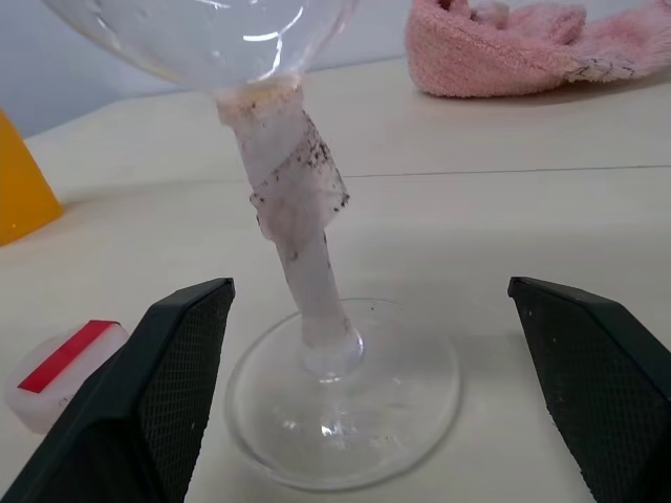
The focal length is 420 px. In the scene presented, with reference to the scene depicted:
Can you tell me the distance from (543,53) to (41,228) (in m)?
0.349

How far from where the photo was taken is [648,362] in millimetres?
62

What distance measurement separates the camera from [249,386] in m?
0.122

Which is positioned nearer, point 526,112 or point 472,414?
point 472,414

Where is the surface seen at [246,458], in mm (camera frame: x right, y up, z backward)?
(-21, -52, -103)

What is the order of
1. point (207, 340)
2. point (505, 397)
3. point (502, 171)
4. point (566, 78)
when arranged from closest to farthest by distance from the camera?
point (207, 340) → point (505, 397) → point (502, 171) → point (566, 78)

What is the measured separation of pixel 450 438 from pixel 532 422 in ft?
0.062

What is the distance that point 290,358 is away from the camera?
5.02 inches

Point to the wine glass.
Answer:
[299,224]

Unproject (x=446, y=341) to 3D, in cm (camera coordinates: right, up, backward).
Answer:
(3.4, -2.6, -12.0)

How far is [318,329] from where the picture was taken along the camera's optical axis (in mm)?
109

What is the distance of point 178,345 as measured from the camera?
68mm

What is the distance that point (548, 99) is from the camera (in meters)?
0.276

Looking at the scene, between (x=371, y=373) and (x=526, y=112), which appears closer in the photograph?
(x=371, y=373)

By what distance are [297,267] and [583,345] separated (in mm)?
56

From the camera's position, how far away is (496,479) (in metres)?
0.085

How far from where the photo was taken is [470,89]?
11.68 inches

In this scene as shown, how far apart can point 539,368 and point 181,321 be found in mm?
76
